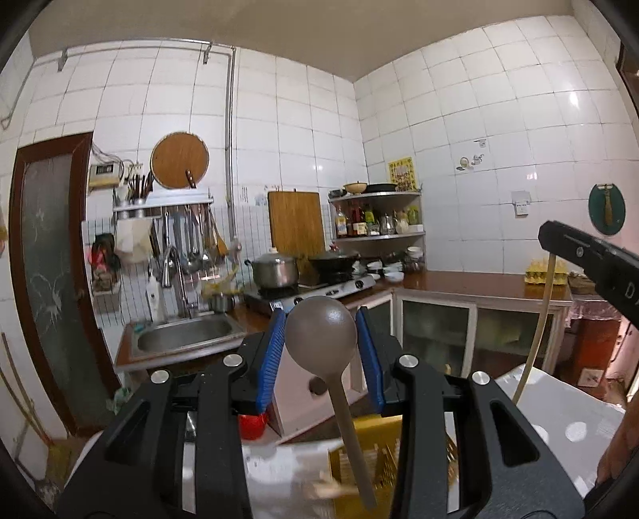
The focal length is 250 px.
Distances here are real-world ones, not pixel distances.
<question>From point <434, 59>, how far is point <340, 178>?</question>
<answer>142 cm</answer>
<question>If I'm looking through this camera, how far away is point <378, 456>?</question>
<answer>23 cm</answer>
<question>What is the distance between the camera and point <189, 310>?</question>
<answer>119 cm</answer>
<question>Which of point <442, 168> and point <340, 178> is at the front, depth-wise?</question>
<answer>point <442, 168></answer>
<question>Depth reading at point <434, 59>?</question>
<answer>143 cm</answer>
